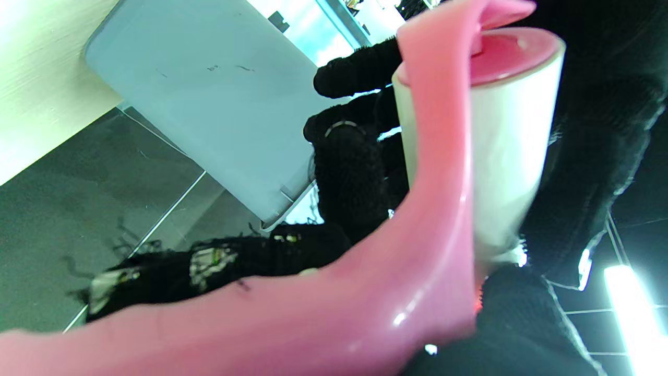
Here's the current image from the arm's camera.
Does the spot at (495, 243) or the bin @ (209, 104) sit farther from the camera?
Options: the spot at (495, 243) | the bin @ (209, 104)
Answer:
the bin @ (209, 104)
I'm trying to figure out if the spot at (113, 120) or the spot at (630, 77) is closer to the camera. Which?
Options: the spot at (630, 77) | the spot at (113, 120)
Answer:
the spot at (630, 77)
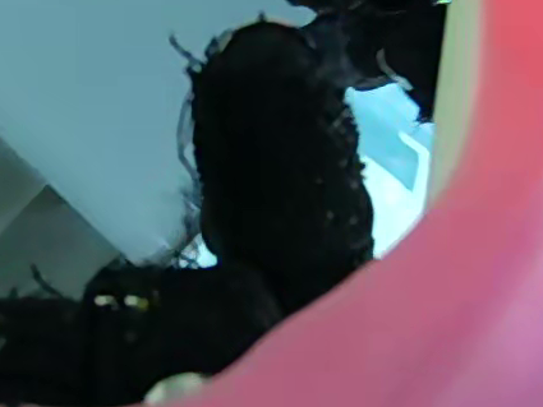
Does the spot at (17, 250) or the spot at (237, 14) sit farther from the camera?
Options: the spot at (17, 250) | the spot at (237, 14)
Answer:
the spot at (17, 250)
I'm trying to figure out if the spot at (0, 199) or the spot at (197, 45) is closer to the camera. Which?
Options: the spot at (197, 45) | the spot at (0, 199)
Answer:
the spot at (197, 45)
